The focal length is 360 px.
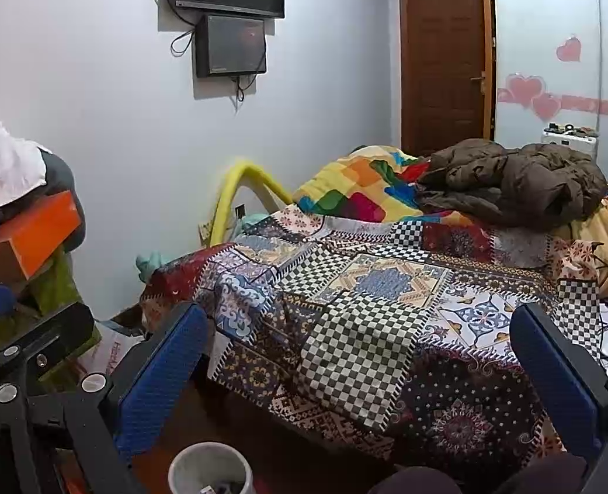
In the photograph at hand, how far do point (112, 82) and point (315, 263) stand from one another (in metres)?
1.022

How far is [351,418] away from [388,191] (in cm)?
79.9

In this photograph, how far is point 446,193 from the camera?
3.387 ft

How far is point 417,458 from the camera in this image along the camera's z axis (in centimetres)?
52.3

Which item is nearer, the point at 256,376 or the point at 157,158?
the point at 256,376

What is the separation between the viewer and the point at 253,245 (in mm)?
926

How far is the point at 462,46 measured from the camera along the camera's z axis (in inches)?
99.34

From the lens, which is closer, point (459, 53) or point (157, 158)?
point (157, 158)

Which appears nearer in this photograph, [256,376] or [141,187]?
[256,376]

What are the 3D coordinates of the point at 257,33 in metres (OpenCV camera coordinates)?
(-0.260, -1.021, 1.526)

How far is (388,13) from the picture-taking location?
8.881 ft

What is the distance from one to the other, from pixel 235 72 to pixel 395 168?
2.797 feet

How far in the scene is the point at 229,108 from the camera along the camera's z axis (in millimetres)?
1635

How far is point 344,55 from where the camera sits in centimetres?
231.5

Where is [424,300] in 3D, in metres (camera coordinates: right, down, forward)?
(0.239, 0.112, 0.690)

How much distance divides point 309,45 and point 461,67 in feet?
4.912

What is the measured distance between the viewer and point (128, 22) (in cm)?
107.5

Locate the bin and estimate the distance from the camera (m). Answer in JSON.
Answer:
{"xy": [211, 486], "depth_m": 0.752}
